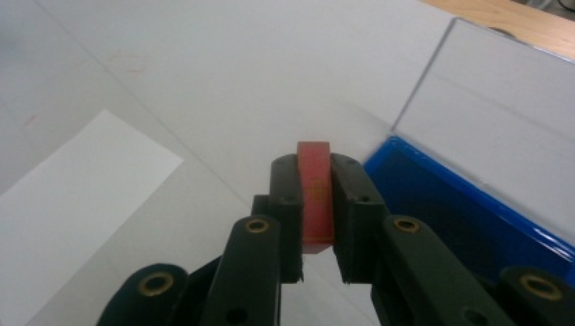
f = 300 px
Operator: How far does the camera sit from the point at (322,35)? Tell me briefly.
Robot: Somewhere near 12.1 in.
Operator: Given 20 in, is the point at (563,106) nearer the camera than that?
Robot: Yes.
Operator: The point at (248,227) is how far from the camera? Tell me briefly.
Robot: 2.8 in from the camera.
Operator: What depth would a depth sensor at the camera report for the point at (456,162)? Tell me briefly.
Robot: Its depth is about 8.6 in.
